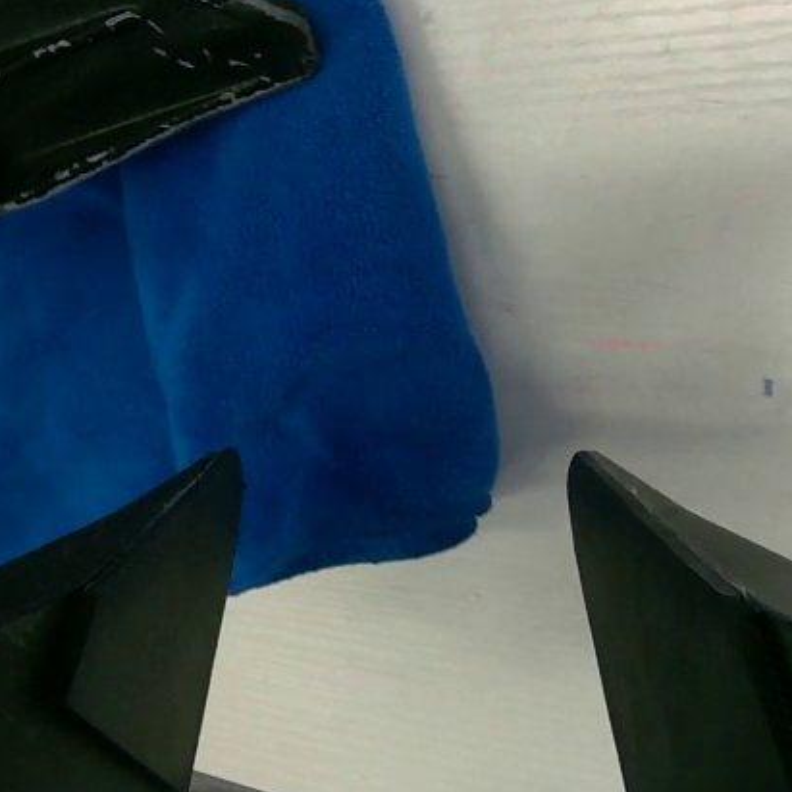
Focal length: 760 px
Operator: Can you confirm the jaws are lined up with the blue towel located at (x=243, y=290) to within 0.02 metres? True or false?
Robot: false
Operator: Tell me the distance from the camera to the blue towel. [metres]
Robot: I'd say 0.172 metres.
